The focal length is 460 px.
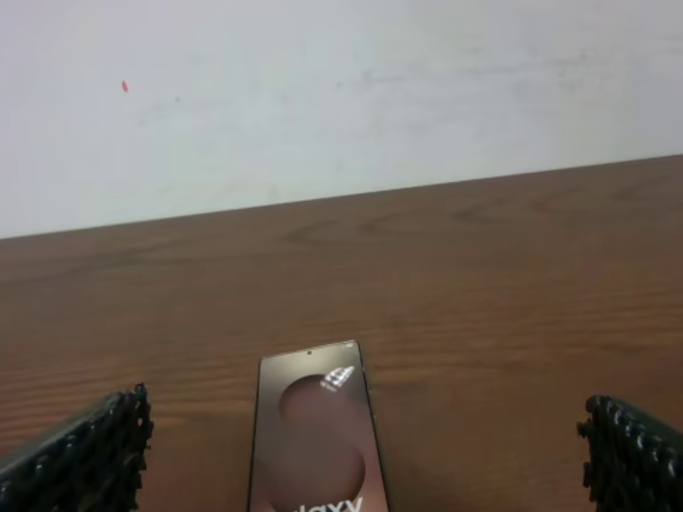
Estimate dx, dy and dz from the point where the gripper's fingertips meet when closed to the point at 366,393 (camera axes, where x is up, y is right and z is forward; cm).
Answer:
(-6.1, 1.1, 22.4)

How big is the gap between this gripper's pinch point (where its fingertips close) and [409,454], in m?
0.201

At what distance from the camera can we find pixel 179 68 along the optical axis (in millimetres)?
536

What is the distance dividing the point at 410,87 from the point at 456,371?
37.2 cm

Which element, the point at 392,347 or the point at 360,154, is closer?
the point at 392,347

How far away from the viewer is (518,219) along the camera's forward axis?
20.21 inches

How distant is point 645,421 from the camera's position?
74mm

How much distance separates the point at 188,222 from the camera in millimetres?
597

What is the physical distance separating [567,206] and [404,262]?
0.225 m

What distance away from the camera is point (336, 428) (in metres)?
0.297

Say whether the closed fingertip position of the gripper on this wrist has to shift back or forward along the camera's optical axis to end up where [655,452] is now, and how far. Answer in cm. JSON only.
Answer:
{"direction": "back", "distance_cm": 2.7}

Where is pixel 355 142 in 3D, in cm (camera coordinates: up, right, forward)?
(14.4, 1.8, 58.9)

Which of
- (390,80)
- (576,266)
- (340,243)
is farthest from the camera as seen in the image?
(390,80)

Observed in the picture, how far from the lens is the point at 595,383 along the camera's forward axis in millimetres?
302

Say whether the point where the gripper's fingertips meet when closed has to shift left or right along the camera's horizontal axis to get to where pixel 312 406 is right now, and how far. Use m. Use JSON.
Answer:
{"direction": "left", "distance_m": 0.026}

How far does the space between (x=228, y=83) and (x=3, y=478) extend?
53.8 centimetres

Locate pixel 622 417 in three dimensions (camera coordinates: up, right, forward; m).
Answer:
(-0.029, 0.050, 0.077)

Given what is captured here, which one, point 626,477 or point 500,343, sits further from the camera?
point 500,343

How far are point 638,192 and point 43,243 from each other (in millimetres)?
735

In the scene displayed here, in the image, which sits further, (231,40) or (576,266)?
(231,40)

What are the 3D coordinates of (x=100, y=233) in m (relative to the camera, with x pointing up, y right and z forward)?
(0.028, -0.299, 0.598)

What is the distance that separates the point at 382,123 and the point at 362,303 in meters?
0.271

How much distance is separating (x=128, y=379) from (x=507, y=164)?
1.699 ft

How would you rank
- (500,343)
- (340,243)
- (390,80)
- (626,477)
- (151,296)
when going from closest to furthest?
1. (626,477)
2. (500,343)
3. (151,296)
4. (340,243)
5. (390,80)

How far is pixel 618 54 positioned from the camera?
56.1 centimetres

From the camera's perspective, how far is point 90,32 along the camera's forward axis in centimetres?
51.4

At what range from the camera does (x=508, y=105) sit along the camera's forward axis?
1.914 ft
